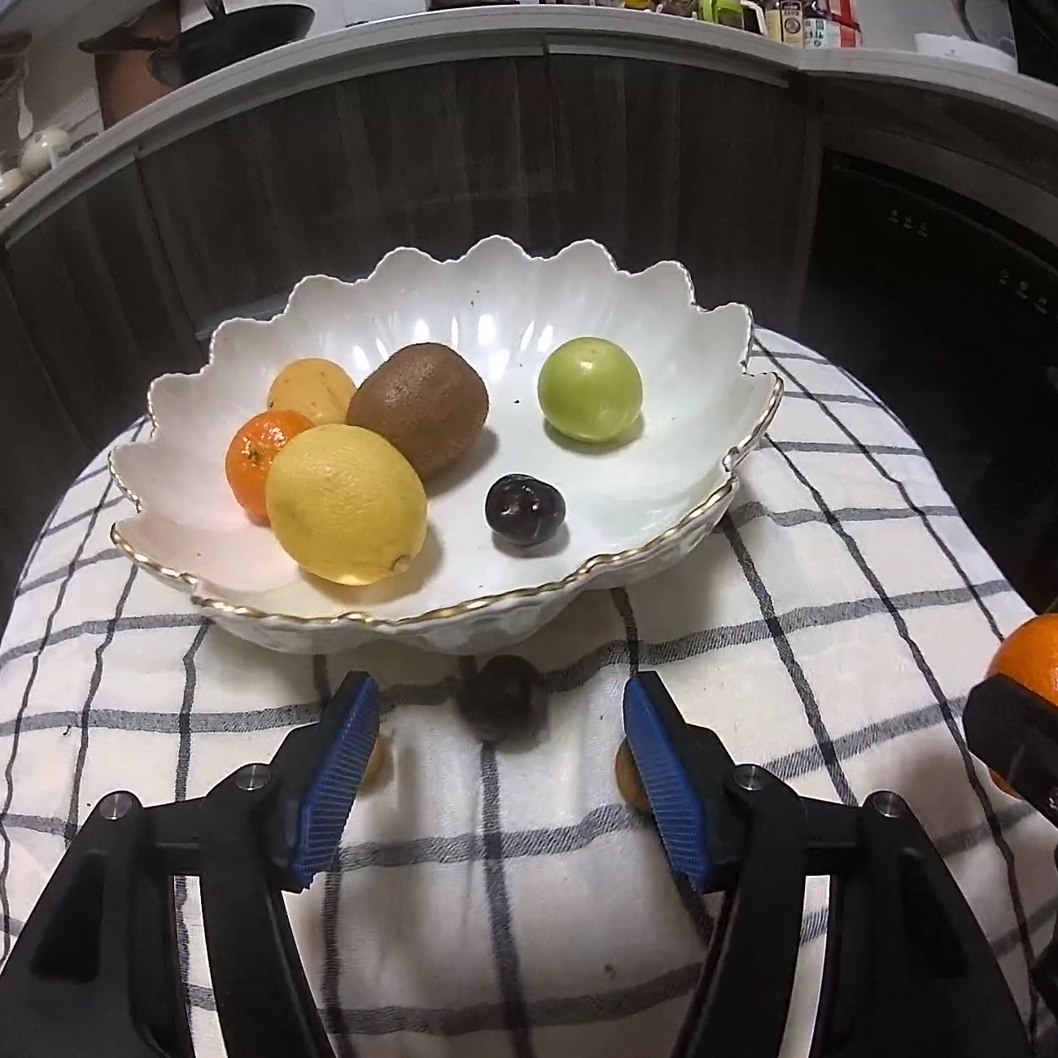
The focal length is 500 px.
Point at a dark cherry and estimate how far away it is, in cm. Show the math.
Position in the image: (522, 509)
Edges: (487, 495), (560, 525)
Size in the image = √((560 − 487)² + (525 − 495)²) = 79 px
Actual size ≈ 2.8 cm
Depth = focal length × actual size / size in the image = 500 × 2.8 / 79 = 17.7 cm
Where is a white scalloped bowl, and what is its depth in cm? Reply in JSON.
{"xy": [644, 501], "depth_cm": 19.2}
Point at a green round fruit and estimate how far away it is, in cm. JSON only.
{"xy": [590, 383], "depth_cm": 20.2}
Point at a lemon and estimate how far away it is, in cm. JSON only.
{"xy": [346, 501], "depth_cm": 15.1}
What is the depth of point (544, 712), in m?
0.155
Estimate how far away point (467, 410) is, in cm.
20.3
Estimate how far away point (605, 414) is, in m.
0.208
